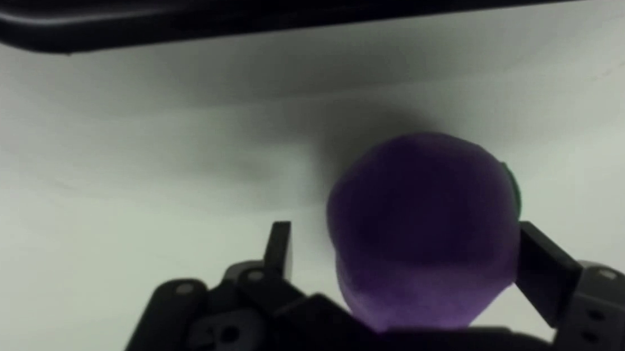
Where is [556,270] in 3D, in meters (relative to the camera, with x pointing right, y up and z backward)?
(0.076, -0.029, -0.126)

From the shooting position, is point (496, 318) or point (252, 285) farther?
point (496, 318)

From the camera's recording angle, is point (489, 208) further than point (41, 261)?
No

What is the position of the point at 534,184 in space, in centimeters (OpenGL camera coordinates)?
(10.7, -0.4, -19.7)

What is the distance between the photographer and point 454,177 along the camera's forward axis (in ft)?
0.41

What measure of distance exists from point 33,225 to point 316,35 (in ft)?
0.46

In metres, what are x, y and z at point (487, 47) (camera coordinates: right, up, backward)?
(0.068, 0.049, -0.160)

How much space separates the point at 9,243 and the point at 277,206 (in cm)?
11.5

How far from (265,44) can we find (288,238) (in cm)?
7.0

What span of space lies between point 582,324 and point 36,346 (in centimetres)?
24.0

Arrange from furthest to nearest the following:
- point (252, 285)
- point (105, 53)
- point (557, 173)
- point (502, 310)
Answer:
point (502, 310) → point (557, 173) → point (105, 53) → point (252, 285)

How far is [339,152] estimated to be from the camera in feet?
0.57

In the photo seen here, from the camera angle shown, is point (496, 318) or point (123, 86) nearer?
point (123, 86)

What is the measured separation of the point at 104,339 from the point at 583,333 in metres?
0.21

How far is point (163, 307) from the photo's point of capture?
10.1cm

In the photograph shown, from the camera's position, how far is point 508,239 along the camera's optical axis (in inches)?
4.88

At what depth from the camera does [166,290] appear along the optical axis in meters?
0.11

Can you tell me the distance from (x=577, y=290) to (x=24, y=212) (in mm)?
198

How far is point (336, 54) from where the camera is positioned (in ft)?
0.51

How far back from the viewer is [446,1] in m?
0.12

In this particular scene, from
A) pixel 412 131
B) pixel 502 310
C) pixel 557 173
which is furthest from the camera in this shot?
pixel 502 310

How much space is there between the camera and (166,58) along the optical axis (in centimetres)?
14.7

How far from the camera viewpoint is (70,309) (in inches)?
7.86
